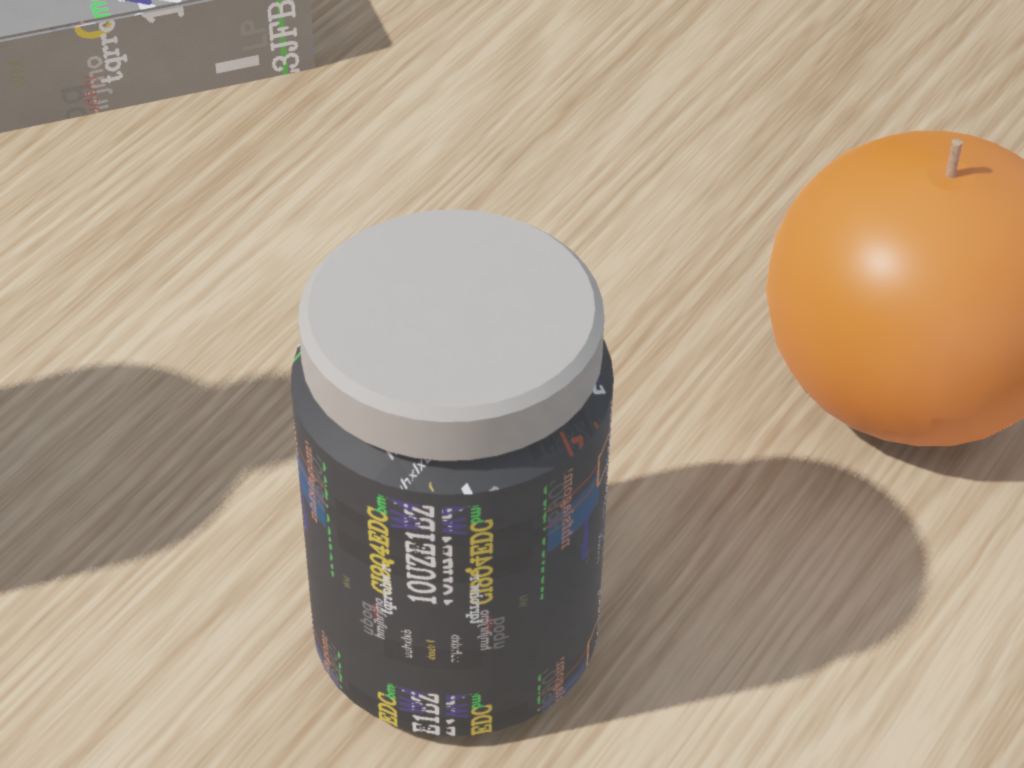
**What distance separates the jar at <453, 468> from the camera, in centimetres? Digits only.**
42.5

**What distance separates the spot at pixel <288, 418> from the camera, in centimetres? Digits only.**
55.9

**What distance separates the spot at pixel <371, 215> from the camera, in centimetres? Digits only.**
61.5

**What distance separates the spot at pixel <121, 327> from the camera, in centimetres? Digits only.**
58.2

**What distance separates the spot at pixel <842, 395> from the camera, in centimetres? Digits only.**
52.4

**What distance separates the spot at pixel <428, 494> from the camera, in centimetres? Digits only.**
42.5

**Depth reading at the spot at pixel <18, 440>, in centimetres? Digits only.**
55.3

